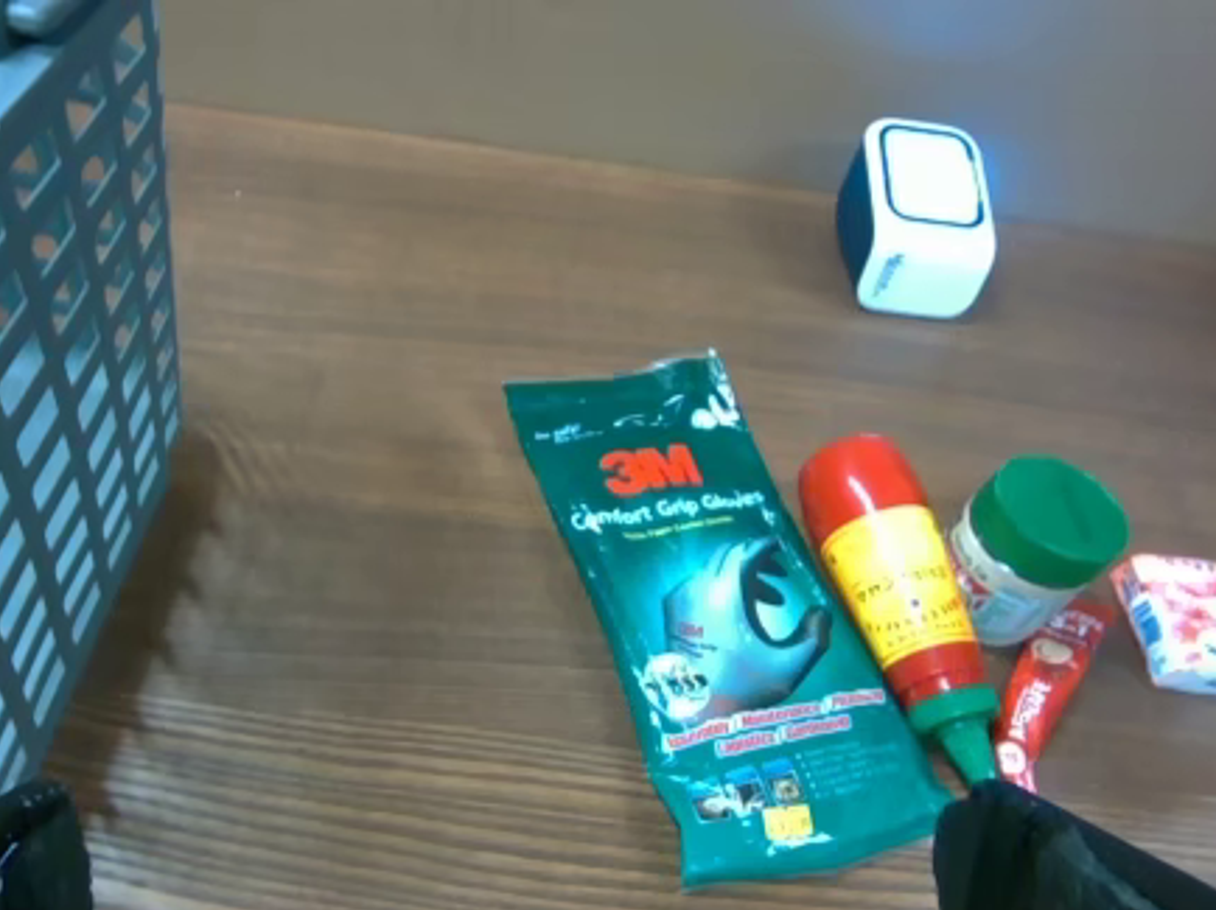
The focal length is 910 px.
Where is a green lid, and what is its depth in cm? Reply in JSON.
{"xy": [1049, 519], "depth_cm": 42.6}
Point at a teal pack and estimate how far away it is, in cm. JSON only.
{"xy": [788, 765], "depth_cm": 39.4}
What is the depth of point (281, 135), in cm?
68.9
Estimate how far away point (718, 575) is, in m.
0.461
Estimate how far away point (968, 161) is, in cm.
64.0
